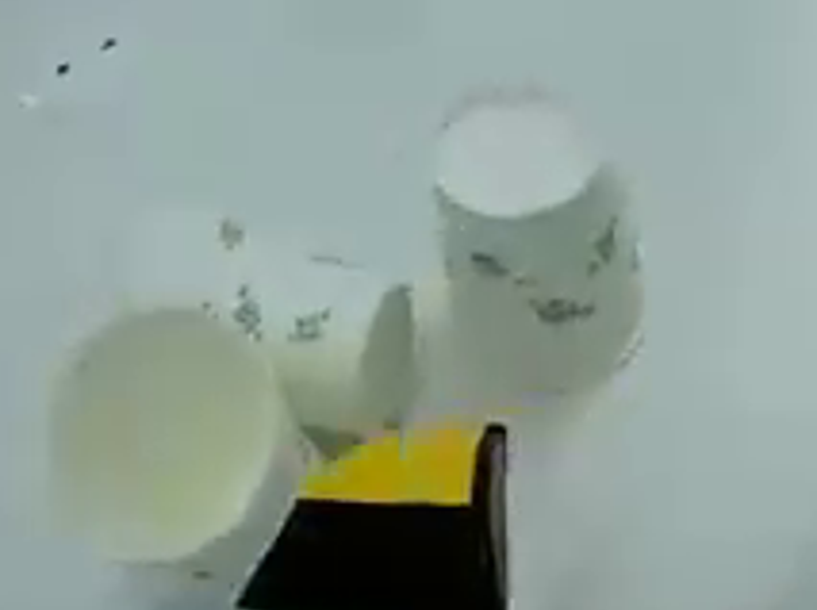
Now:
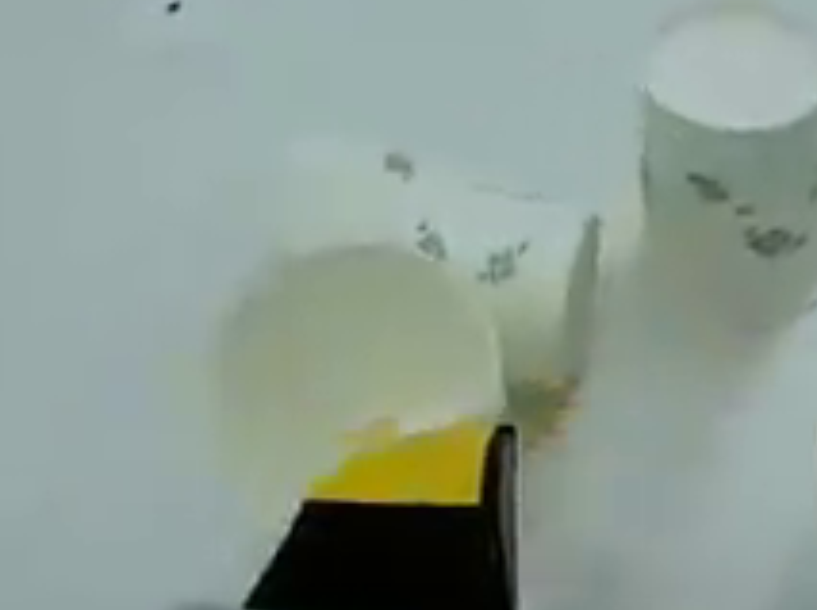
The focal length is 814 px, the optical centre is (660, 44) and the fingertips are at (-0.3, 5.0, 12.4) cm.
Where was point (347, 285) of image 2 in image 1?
[168, 345]
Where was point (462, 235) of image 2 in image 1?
[275, 301]
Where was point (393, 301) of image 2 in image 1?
[204, 360]
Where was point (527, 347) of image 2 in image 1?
[329, 404]
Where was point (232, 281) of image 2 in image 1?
[79, 340]
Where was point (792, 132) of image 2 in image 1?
[560, 214]
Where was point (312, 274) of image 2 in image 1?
[140, 333]
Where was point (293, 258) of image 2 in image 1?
[131, 319]
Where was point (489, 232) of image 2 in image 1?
[298, 298]
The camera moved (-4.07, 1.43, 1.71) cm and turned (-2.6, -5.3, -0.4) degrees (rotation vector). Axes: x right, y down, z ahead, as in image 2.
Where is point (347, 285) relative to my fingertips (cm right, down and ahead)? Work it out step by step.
Match in image 1: (168, 345)
Lens distortion: too large to triangulate
Depth by eye ≈ 17.4 cm
Right of the camera ≈ -7.3 cm
Down from the camera ≈ 5.6 cm
Offset = (right, down, depth) - fingertips = (-7.3, 5.6, 17.4) - (-0.3, 5.0, 12.4) = (-7.0, 0.6, 5.0) cm
Between the fingers? no
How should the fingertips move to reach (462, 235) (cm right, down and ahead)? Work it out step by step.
Match in image 1: (275, 301)
Lens distortion: too large to triangulate
Depth by eye ≈ 20.8 cm
Right of the camera ≈ -5.3 cm
Down from the camera ≈ 5.1 cm
Offset = (right, down, depth) - fingertips = (-5.3, 5.1, 20.8) - (-0.3, 5.0, 12.4) = (-5.0, 0.1, 8.4) cm
Between the fingers? no
